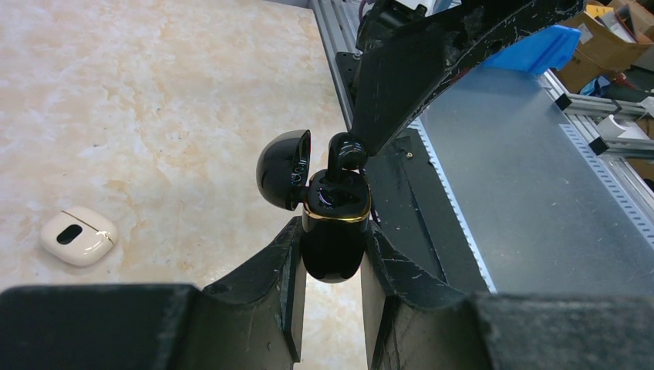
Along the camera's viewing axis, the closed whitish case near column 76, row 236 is twenty-eight centimetres out.
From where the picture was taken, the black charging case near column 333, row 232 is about ten centimetres away.
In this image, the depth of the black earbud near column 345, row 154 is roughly fourteen centimetres.
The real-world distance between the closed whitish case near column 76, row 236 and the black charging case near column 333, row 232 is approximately twenty-eight centimetres.
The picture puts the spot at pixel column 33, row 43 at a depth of forty-one centimetres.
